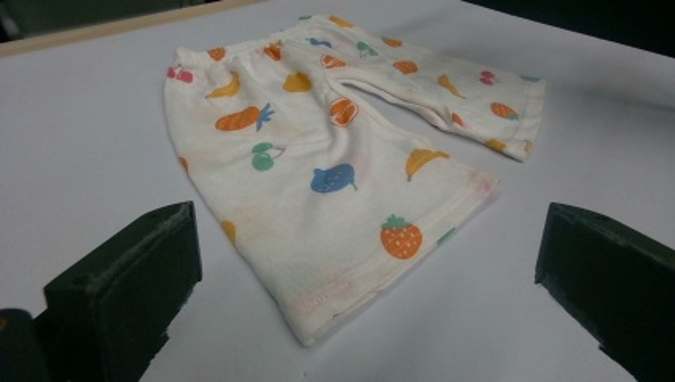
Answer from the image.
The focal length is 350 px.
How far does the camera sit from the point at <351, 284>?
16.8 centimetres
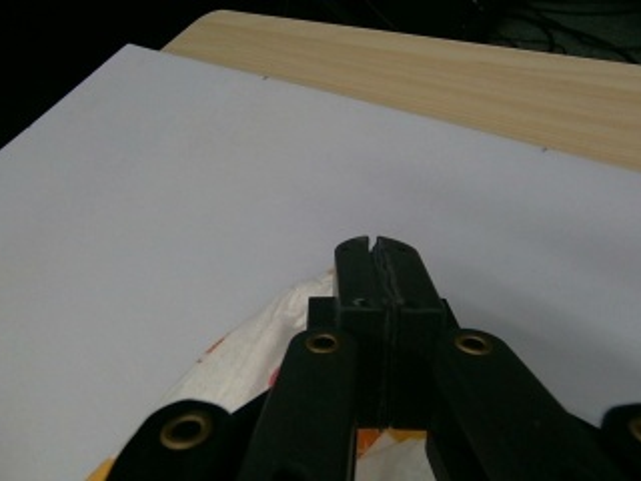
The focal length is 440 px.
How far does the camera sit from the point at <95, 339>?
22.6 centimetres
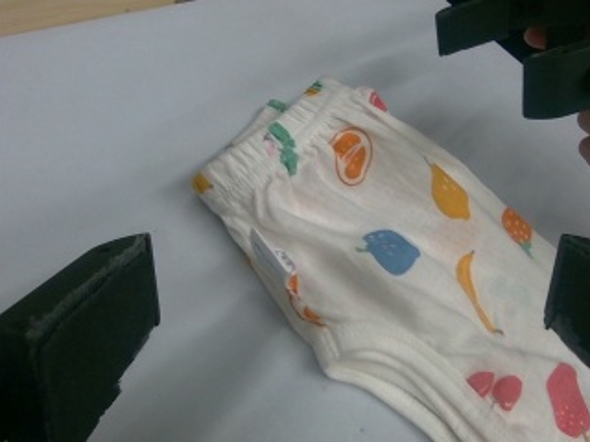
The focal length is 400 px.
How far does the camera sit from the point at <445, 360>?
17.0 centimetres
